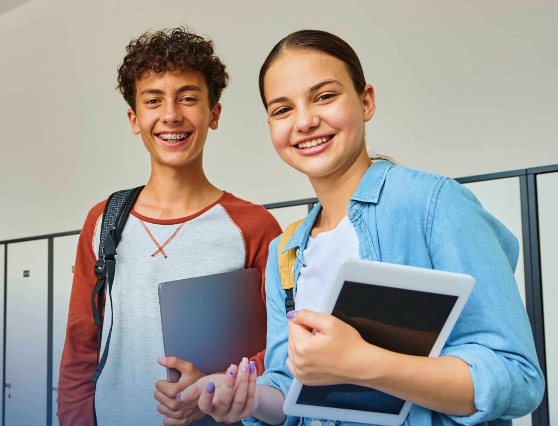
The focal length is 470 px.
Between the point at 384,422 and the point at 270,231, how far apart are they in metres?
0.70

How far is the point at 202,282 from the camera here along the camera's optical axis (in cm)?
115

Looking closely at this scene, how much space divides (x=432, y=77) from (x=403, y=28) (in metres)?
0.36

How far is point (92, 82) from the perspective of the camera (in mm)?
4156

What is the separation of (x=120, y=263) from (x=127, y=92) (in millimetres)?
514

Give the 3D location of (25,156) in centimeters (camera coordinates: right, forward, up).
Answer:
(-245, 455, 55)

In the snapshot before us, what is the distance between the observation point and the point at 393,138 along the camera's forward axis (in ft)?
8.76

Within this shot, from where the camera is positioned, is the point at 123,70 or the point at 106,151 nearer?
the point at 123,70

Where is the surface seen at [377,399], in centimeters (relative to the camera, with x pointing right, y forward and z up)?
(15, 70, -28)

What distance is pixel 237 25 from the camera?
11.1 feet

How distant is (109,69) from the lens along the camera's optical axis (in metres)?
4.09

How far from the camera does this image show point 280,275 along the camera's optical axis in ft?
3.29

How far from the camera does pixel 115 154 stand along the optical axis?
394 cm

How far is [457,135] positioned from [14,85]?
171 inches

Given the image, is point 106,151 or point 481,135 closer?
point 481,135

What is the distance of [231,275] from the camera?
3.97 ft

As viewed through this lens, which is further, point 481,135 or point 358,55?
point 358,55

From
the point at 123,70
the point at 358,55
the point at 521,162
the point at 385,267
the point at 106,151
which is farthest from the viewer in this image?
the point at 106,151

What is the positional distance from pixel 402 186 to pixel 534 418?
1.46m

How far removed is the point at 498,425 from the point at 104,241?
101 centimetres

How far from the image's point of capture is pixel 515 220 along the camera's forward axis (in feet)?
5.94

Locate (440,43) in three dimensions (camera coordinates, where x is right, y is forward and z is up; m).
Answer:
(0.87, 2.54, 0.92)

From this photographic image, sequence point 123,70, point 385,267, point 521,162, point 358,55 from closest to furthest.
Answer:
point 385,267
point 123,70
point 521,162
point 358,55
